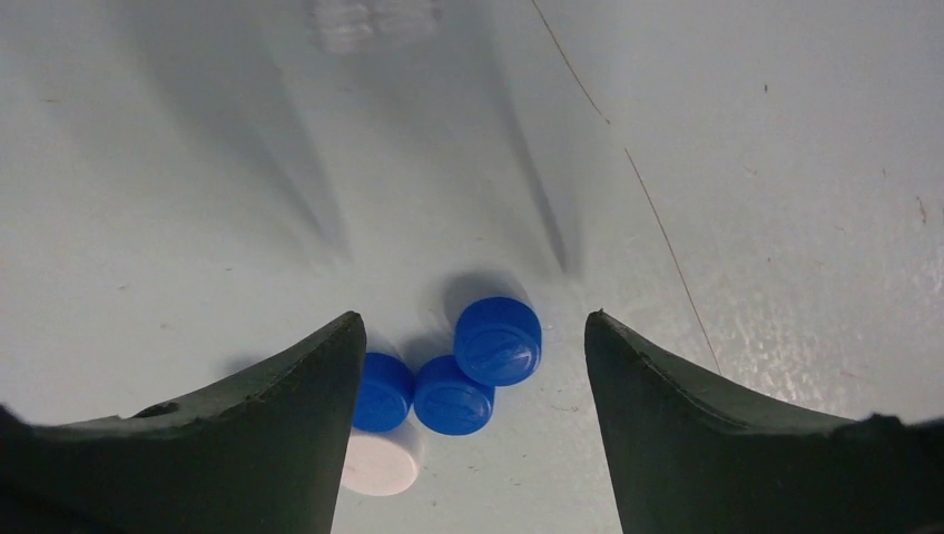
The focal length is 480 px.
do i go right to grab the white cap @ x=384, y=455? No.
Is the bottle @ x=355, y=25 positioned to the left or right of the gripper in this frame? Left.
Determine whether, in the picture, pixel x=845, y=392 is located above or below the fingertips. Below.
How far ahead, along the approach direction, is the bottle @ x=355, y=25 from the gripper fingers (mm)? Roughly 49 mm.
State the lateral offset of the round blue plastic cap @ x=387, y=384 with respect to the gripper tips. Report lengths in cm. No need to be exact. Left 3 cm.
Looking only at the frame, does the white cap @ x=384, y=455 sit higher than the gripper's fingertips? No.
